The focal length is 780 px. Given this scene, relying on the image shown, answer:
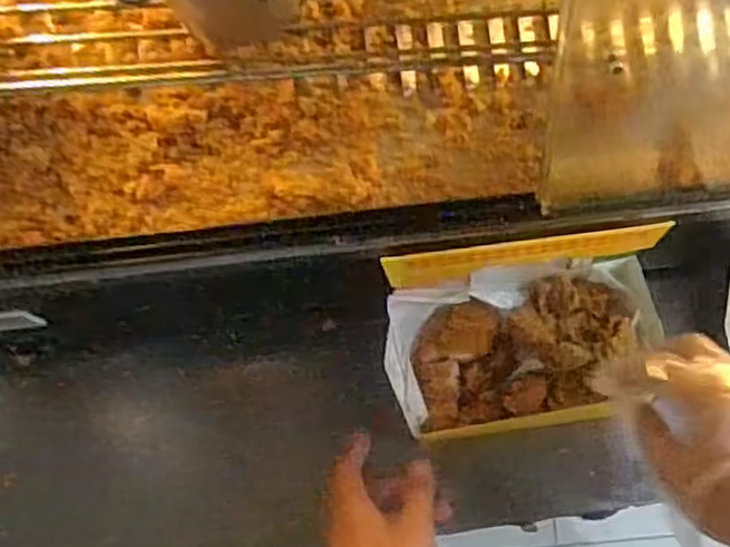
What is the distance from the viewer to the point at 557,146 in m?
0.49

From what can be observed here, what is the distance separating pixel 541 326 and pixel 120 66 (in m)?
0.31

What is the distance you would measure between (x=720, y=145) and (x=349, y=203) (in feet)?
0.79

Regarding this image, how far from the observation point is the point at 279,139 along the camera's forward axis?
0.54 m

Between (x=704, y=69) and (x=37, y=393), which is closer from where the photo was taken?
(x=704, y=69)

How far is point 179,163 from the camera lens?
21.17 inches

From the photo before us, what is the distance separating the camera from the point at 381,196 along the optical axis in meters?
0.51

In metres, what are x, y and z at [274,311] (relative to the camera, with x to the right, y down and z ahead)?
(-0.079, 0.041, 0.801)

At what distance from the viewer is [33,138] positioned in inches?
21.85

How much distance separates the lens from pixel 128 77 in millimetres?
560

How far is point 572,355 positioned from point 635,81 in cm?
18.5

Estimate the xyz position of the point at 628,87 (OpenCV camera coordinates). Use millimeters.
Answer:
(173, -120, 510)

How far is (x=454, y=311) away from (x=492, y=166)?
0.422ft

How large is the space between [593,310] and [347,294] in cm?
30.4

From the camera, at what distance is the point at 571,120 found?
19.67 inches

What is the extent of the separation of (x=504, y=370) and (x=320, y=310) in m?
0.28

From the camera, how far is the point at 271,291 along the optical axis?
0.79 meters

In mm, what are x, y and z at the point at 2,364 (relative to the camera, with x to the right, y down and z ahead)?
(-266, 77, 674)

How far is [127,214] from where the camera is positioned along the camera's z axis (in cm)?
53.0
